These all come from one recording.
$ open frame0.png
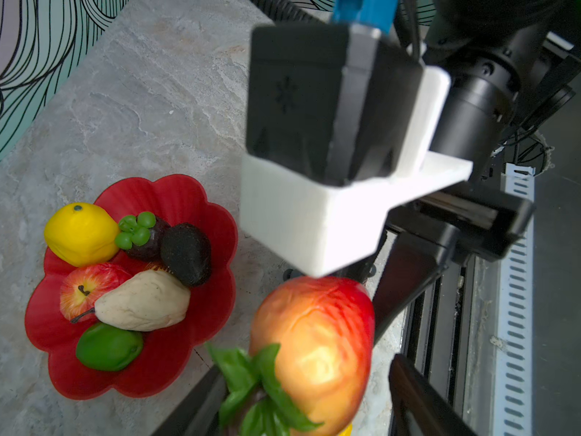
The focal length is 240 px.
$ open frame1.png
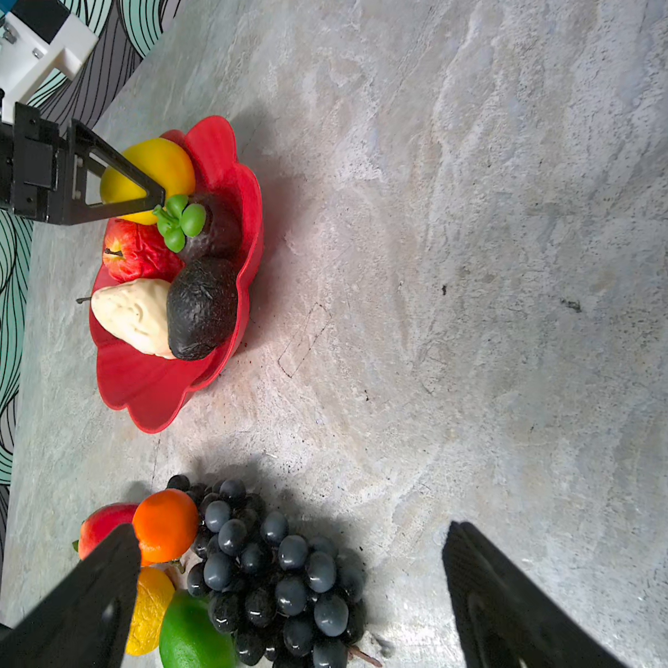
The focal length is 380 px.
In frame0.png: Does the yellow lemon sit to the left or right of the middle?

left

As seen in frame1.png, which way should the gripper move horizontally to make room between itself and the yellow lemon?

right

